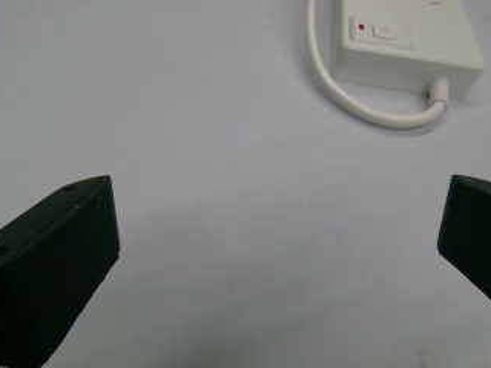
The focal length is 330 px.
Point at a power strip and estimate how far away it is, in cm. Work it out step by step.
Location: (404, 40)
Endpoints: (333, 49), (479, 49)
Size in the image = 479 − 333 = 146 px
True size ≈ 8.8 cm
Distance = focal length × true size / size in the image = 330 × 8.8 / 146 = 19.9 cm
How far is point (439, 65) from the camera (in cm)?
19.5
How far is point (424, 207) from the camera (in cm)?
16.2
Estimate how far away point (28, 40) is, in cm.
21.4
